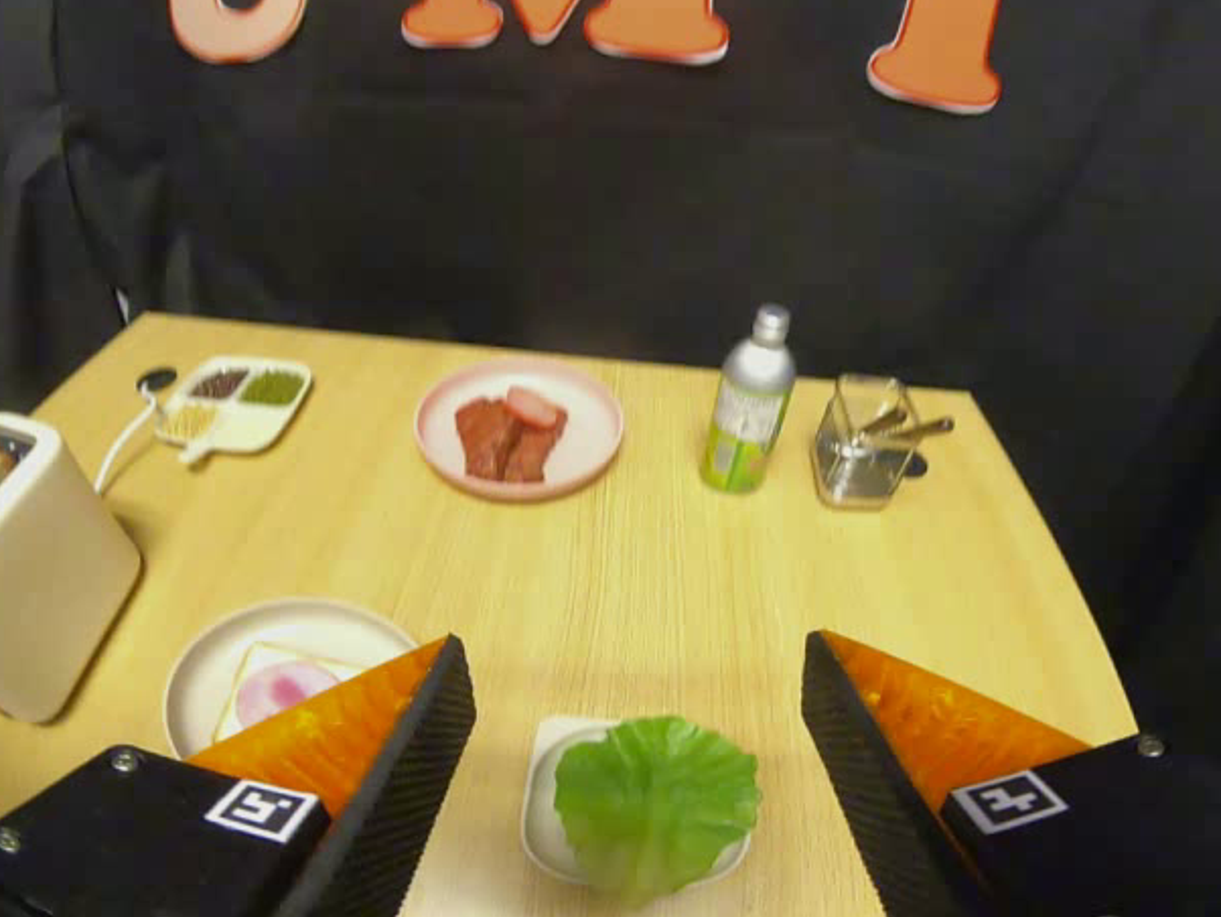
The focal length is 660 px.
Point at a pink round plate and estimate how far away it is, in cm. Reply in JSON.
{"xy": [589, 443], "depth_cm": 63.5}
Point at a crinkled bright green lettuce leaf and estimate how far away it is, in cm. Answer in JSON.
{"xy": [662, 792], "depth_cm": 29.5}
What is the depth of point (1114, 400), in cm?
73.0
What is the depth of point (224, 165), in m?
0.768
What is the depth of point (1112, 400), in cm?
73.1
